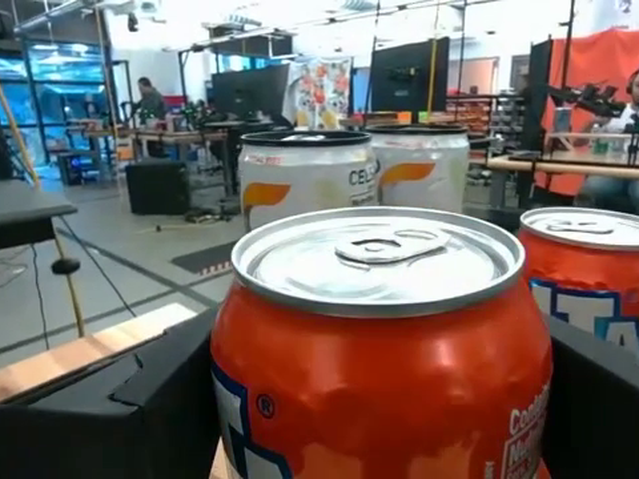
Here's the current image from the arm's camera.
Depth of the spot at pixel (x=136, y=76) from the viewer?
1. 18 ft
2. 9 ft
1
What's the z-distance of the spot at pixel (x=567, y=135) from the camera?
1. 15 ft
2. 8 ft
2
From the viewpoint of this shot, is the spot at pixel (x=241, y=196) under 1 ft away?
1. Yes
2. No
1
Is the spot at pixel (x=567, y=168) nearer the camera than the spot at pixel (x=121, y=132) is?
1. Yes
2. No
1
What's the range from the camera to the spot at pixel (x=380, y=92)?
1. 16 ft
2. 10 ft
2
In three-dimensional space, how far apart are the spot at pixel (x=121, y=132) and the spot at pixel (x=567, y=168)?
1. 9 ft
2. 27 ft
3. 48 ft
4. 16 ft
4
